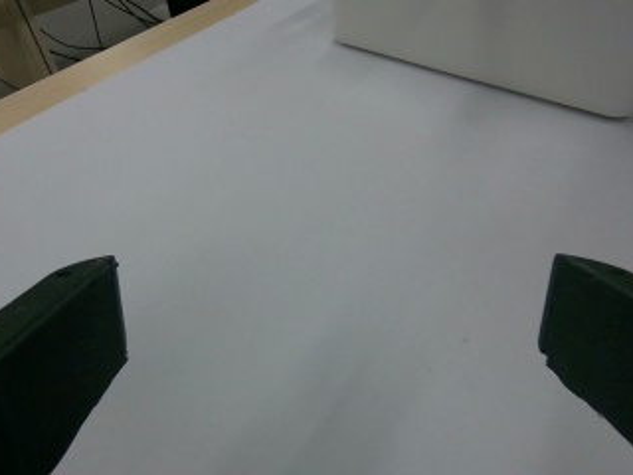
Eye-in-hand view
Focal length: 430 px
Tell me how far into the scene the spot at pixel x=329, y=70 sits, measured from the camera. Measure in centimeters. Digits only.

38.7

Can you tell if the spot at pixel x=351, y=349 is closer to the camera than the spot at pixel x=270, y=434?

no

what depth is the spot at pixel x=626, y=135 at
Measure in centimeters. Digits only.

32.0

